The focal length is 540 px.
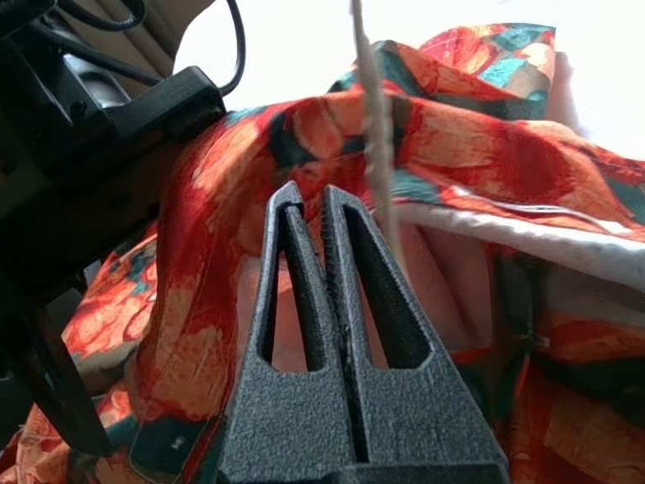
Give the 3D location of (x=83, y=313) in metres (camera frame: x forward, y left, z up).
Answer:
(0.429, 0.196, -0.058)

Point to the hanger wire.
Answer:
(368, 88)

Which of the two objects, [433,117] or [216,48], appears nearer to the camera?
[433,117]

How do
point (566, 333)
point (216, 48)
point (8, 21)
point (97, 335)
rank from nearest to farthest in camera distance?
1. point (8, 21)
2. point (566, 333)
3. point (97, 335)
4. point (216, 48)

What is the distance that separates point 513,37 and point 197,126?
249 mm

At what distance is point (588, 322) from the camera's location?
195mm

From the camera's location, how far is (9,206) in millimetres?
178

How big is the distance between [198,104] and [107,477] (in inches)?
8.59

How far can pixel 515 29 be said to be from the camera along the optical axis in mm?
361

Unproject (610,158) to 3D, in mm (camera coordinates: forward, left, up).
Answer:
(253, -128, 38)

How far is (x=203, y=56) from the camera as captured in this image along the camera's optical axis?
2.236 feet

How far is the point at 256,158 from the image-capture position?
173 millimetres

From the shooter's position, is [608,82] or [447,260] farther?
[608,82]

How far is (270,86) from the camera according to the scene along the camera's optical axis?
0.54 m

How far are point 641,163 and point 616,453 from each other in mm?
130

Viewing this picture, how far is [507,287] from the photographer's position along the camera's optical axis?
221 millimetres

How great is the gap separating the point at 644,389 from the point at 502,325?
50mm

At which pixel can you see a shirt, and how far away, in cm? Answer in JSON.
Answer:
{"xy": [495, 154], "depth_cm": 22.1}

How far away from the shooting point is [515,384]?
21.0cm
